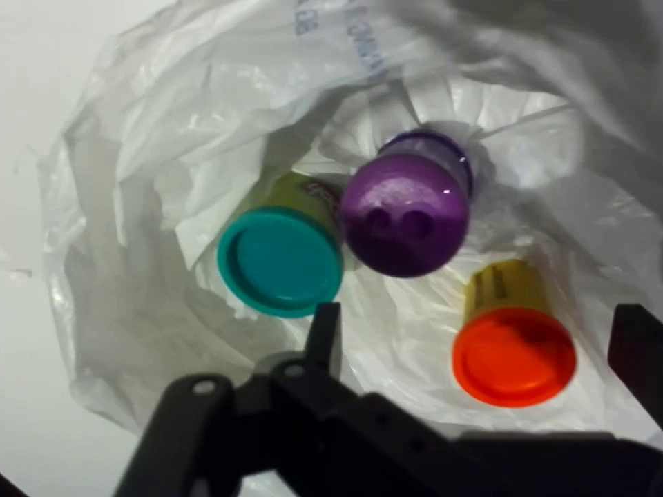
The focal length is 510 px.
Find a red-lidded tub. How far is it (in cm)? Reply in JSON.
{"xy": [514, 355], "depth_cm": 21.4}
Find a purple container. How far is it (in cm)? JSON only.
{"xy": [405, 214], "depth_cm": 17.1}
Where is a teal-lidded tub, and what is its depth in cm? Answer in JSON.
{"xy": [280, 262], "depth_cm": 20.5}
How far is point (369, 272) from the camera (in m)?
0.257
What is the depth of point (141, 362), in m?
0.207
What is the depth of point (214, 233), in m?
0.208
